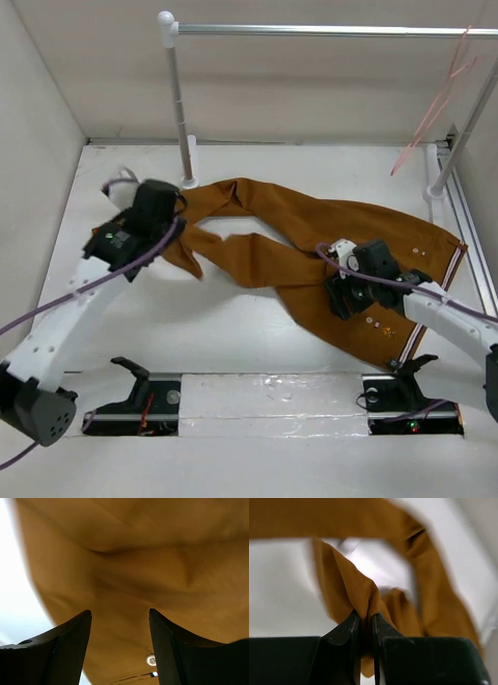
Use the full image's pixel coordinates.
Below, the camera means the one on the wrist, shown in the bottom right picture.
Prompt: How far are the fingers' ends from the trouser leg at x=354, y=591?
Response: 3 centimeters

